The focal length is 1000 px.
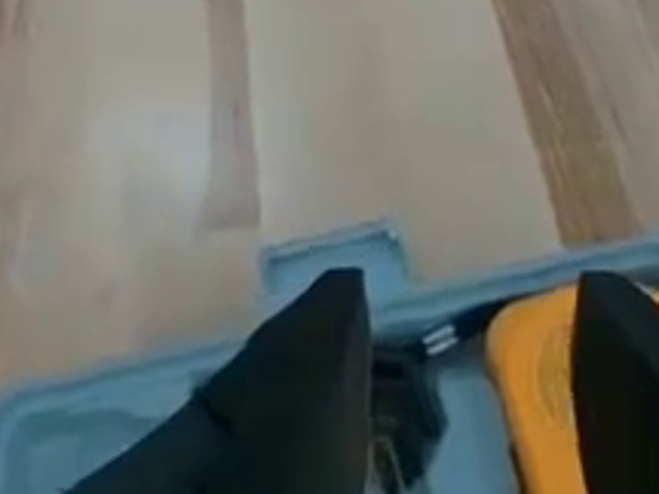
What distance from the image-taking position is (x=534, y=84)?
34.4 centimetres

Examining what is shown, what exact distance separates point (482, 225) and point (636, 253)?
5.3 centimetres

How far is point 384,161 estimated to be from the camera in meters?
0.33

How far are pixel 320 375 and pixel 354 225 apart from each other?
0.24m

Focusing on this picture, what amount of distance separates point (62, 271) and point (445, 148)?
0.13m

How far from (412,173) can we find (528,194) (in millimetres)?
39

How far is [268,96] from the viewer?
1.159ft

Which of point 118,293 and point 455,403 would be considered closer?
point 455,403

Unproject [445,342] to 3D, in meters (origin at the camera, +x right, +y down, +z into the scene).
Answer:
(0.032, 0.025, 0.272)

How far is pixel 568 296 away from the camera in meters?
0.27

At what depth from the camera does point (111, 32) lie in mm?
381

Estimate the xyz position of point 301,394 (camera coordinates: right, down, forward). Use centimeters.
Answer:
(-0.2, 1.1, 7.7)

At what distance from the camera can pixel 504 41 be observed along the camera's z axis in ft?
1.17

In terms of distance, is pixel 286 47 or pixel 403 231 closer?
pixel 403 231

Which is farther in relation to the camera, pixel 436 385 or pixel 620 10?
pixel 620 10

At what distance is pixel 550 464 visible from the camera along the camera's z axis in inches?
9.63

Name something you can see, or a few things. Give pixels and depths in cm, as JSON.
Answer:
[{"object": "case", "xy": [75, 437], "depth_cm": 27.9}]

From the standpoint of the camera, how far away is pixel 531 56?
35.1 cm
